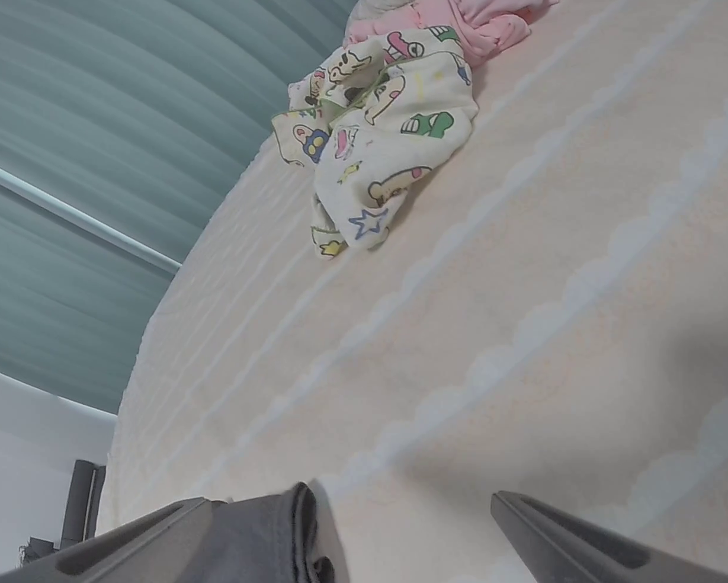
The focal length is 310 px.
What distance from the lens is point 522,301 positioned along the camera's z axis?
0.439 feet

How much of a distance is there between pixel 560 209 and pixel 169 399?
0.586m

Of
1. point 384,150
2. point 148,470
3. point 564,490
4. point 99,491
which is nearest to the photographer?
point 564,490

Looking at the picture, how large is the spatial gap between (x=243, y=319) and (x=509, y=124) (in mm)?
333

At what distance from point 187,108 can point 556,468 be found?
1.652 m

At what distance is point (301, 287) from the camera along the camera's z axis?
0.285 meters

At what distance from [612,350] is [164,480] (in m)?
0.502

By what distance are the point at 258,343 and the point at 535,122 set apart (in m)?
0.297

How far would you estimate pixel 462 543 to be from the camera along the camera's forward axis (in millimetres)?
93

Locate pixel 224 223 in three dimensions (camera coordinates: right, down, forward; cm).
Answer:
(-38.8, -20.3, 82.2)

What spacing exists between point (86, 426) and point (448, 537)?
9.246ft

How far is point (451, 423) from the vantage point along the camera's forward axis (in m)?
0.126

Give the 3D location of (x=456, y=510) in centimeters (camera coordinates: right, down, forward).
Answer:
(4.0, 8.7, 10.3)

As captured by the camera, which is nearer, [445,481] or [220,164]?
[445,481]

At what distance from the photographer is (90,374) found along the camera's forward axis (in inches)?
65.67

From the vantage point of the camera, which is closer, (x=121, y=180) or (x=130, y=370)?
(x=121, y=180)

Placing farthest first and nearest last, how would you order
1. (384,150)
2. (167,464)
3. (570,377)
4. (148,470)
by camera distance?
(148,470)
(167,464)
(384,150)
(570,377)

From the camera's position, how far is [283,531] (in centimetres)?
12.7

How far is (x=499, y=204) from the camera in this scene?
17.1cm

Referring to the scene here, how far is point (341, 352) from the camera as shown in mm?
201

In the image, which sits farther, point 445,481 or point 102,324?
point 102,324

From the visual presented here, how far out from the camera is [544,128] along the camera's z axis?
17.5 centimetres

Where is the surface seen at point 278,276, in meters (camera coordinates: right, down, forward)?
(-0.095, -0.018, 0.339)
